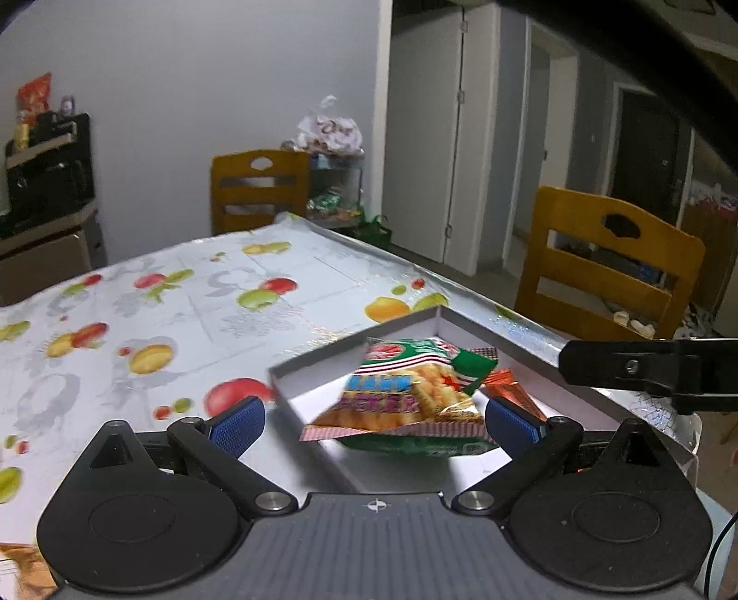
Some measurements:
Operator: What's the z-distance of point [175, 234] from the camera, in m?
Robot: I'd estimate 1.26 m.
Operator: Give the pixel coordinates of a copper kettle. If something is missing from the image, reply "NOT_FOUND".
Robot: NOT_FOUND
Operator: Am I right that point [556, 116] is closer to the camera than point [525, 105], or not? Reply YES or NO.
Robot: NO
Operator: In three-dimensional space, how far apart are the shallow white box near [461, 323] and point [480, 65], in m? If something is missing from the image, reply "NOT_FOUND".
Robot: Somewhere around 2.35 m.
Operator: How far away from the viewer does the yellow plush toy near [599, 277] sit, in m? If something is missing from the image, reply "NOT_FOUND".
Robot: NOT_FOUND
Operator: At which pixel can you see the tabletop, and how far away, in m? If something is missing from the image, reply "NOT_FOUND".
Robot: [139, 314], 0.39 m
